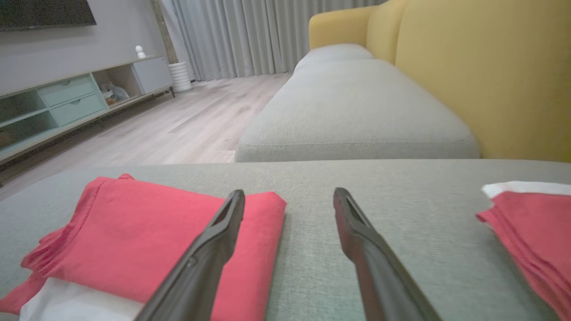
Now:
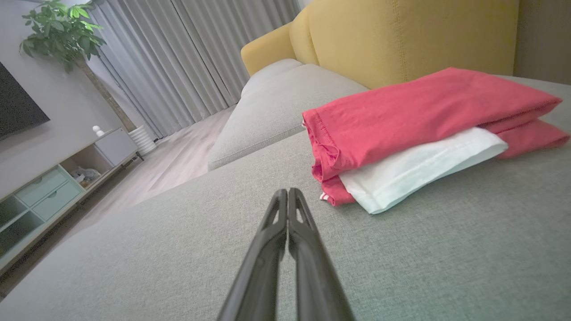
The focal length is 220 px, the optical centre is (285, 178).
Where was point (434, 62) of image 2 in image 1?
out of view
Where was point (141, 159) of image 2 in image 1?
[172, 95]
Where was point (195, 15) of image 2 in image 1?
out of view
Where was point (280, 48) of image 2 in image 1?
[352, 30]
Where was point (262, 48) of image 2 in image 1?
[334, 24]
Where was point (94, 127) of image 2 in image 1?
[137, 47]
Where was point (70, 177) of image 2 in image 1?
[98, 90]
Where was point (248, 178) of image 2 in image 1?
[299, 225]
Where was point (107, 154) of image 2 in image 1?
[142, 79]
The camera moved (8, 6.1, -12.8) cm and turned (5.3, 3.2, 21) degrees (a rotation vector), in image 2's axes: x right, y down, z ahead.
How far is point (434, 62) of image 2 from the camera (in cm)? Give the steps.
Match in image 1: out of view, so can't triangulate
Depth: about 49.6 cm
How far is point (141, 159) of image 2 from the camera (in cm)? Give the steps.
Match in image 1: (172, 95)
Lens distortion: small
With the camera's turn undone = (172, 95) rotated by (-5.3, -3.2, -21) degrees = (140, 163)
Shift in y = 163 - 159 = 4 px, too small to triangulate
Depth: about 294.5 cm
